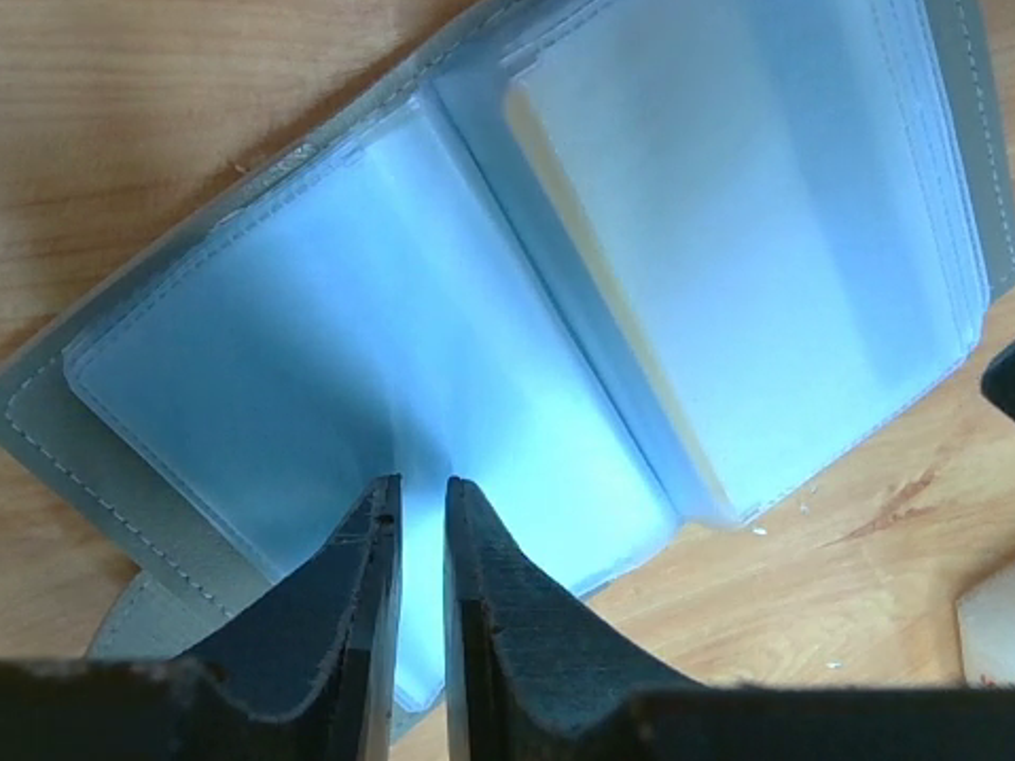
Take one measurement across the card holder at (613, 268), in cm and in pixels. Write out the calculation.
True size ≈ 16.0 cm
Opposite edges: (169, 588), (971, 2)
Apparent size = √((971 − 169)² + (588 − 2)²) = 993 px
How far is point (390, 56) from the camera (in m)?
0.126
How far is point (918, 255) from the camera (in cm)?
14.9
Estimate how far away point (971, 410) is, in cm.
19.5
